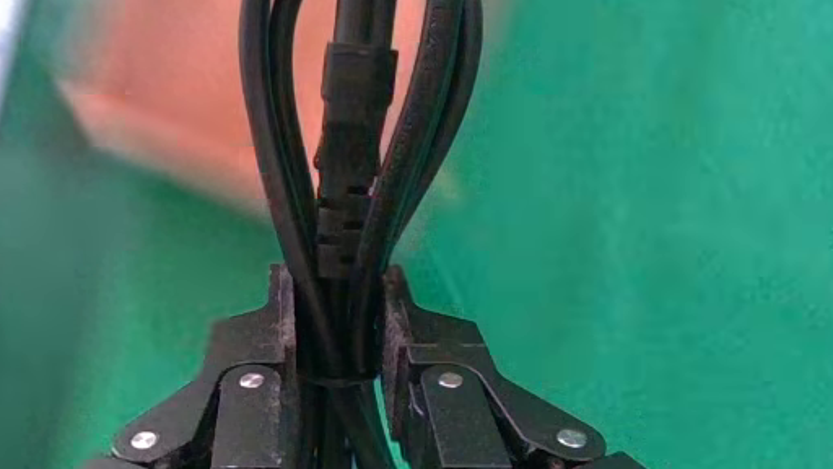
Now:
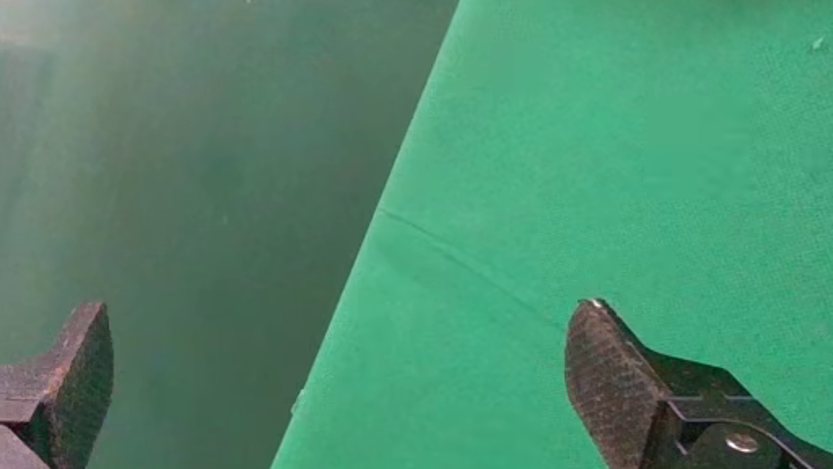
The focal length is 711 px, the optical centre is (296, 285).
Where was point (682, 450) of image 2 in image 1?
on the gripper
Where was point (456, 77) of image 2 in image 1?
[93, 411]
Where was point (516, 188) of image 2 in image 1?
out of view
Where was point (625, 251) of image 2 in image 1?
out of view
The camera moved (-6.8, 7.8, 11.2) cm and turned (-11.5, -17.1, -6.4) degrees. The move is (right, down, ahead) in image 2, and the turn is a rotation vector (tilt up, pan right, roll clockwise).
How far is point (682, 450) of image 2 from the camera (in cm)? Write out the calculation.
Match in image 1: it moves with the camera, so can't triangulate
Estimated depth ≈ 11.1 cm
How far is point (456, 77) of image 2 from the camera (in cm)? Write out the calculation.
Match in image 1: (93, 411)
Lens distortion: small
Without the rotation = (93, 411) rotated by (11.5, 17.1, 6.4) degrees = (308, 254)
Parallax in y = 254 - 77 = 177 px
Pixels from centre = 254 - 285 = -31 px
Depth = (focal length × move down - pixels from centre × move ahead) / parallax = (711 × 7.8 - (-31) × 11.2) / 177 = (5545.8 - (-347.2)) / 177 = 5893 / 177 = 33.3 cm
